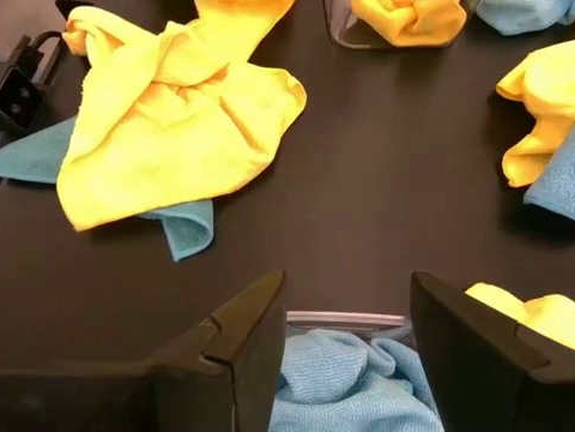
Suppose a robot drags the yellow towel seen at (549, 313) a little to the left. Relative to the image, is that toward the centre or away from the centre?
toward the centre
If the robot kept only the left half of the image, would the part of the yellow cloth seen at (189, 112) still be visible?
yes
